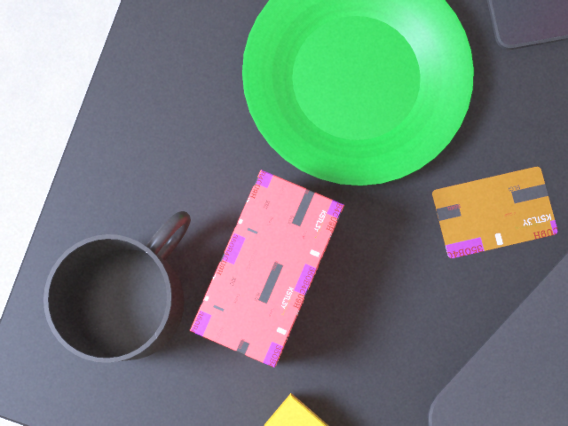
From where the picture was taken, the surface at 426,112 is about 72.9cm away.
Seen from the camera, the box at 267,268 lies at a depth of 64.7cm.
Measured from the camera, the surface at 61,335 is 64.3cm away.
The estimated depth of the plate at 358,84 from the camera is 73.8cm.
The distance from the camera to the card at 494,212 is 72.7cm.
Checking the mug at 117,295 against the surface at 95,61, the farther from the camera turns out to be the surface at 95,61.
